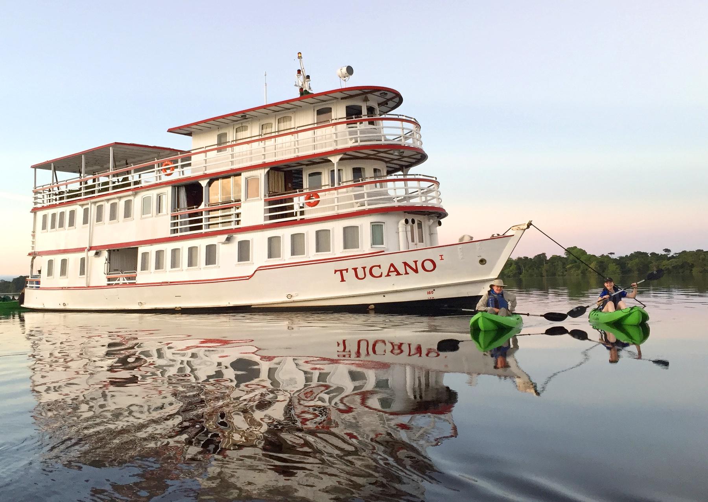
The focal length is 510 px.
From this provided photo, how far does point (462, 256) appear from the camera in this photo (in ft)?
51.6

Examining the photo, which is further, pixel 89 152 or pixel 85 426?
pixel 89 152

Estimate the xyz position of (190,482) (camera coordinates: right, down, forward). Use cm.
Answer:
(-124, 175, 384)

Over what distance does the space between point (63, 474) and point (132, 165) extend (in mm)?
23031

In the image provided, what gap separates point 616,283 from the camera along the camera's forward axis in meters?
51.2

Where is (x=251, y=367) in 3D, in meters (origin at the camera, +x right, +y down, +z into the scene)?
(-1.67, 1.89, 8.24)

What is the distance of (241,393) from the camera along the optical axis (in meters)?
6.43

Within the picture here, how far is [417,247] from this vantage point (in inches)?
707

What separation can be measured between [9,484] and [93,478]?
2.10 feet

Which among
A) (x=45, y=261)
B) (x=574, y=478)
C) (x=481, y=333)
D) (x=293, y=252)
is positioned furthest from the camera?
(x=45, y=261)

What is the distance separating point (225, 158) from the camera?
21031 millimetres

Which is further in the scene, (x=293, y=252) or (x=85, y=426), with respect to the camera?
(x=293, y=252)

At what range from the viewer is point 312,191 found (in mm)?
18125

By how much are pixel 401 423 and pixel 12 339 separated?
43.7ft

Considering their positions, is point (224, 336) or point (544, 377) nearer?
point (544, 377)

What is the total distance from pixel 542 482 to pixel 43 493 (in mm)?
3717

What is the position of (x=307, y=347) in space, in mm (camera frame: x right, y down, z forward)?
(-943, 1962, 10344)

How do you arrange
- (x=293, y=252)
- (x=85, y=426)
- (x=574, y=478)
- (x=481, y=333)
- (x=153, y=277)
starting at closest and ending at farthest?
(x=574, y=478)
(x=85, y=426)
(x=481, y=333)
(x=293, y=252)
(x=153, y=277)

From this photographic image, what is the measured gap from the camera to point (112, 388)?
6.96 meters

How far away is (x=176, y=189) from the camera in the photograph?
22.3 meters

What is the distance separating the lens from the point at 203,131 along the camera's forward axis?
2183 cm

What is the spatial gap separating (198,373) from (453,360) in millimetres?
4213

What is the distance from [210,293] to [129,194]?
720cm
